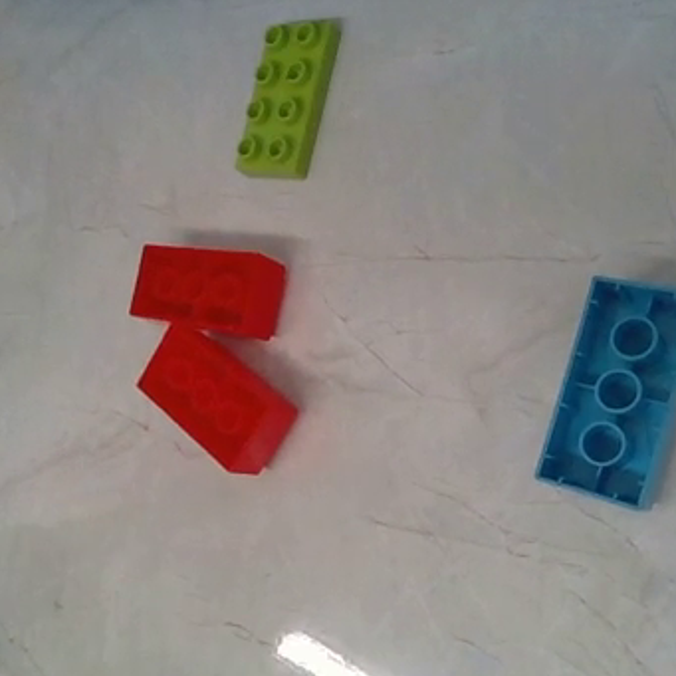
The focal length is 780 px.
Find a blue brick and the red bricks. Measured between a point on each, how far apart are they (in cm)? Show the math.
Blue brick: pixel (623, 391), depth ≈ 22.8 cm
Red bricks: pixel (211, 294), depth ≈ 31.6 cm
Difference in the image plane ≈ 13.7 cm
Depth difference = 31.6 - 22.8 = 8.8 cm
Straight-line distance = √(difference in the image plane² + depth difference²) = √(13.7² + 8.8²) = 16.3 cm
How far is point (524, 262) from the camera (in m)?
0.268
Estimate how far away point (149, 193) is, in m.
0.371
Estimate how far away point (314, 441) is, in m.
0.305
